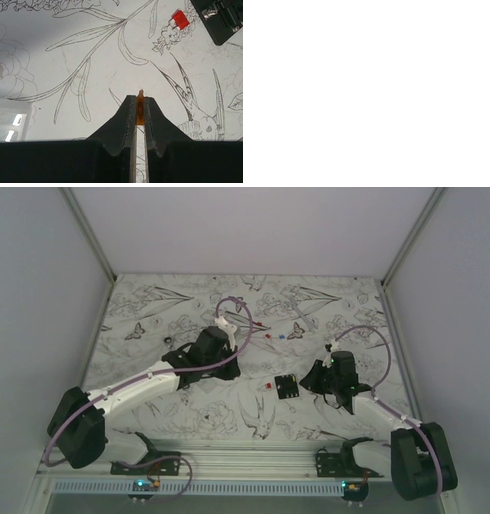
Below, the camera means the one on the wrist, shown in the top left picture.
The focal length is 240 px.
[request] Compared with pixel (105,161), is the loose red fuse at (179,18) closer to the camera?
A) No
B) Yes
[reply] A
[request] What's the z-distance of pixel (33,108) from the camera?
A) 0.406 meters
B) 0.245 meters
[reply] B
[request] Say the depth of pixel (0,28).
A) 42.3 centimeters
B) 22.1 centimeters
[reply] B
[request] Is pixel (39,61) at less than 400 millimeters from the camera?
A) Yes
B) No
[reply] A
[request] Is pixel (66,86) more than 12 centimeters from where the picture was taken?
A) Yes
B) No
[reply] A
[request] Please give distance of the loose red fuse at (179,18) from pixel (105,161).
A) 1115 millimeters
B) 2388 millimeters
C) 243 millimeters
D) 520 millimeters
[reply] C
